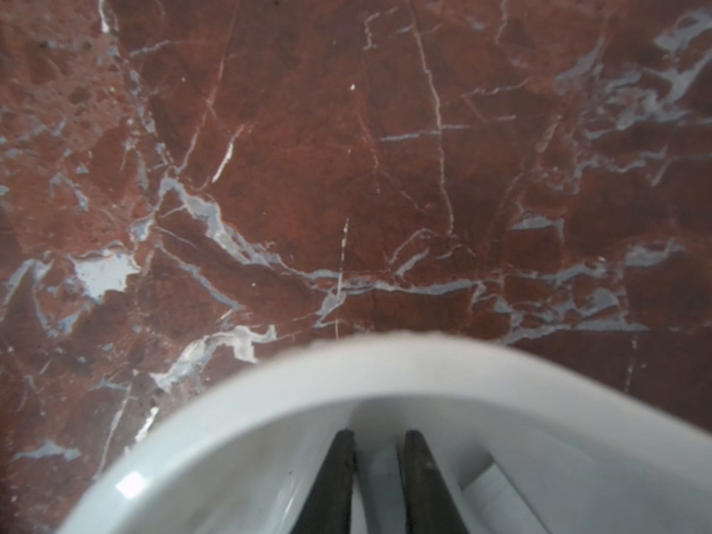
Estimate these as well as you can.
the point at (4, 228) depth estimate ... 4.5 inches
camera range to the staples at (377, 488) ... 3.7 inches
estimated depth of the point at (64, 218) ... 4.5 inches
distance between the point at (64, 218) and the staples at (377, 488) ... 5.1 inches
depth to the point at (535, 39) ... 3.9 inches
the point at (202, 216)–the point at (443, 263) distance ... 3.2 inches
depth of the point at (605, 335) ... 3.7 inches
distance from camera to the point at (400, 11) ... 4.1 inches
